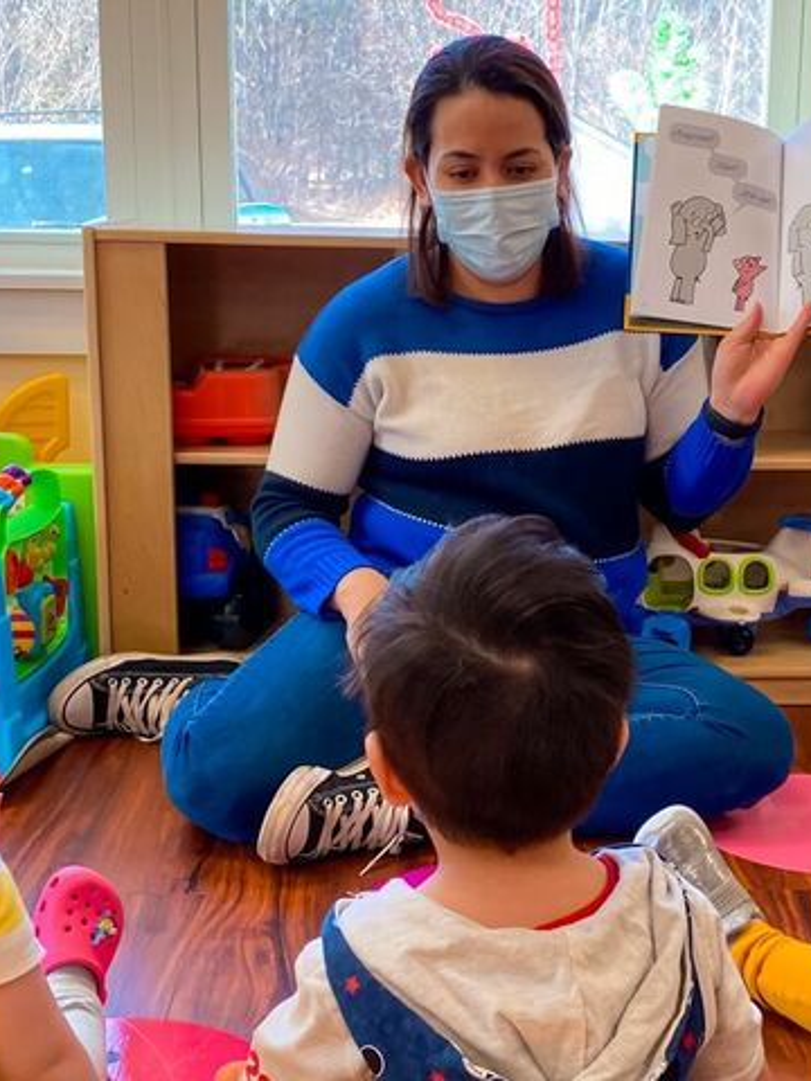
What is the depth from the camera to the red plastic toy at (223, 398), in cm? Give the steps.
Opposite edges: (172, 402), (280, 402)
Physical size across the view ≈ 15.5 cm
Apparent size = 280 - 172 = 108 px
Focal length ≈ 1600 px
Distance from the camera = focal length · physical size / apparent size = 1600 · 15.5 / 108 = 229.6 cm
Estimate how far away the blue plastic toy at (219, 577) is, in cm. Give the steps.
Opposite edges: (223, 506), (223, 650)
Physical size across the view ≈ 20.9 cm
Apparent size = 650 - 506 = 144 px
Distance from the camera = focal length · physical size / apparent size = 1600 · 20.9 / 144 = 232.2 cm
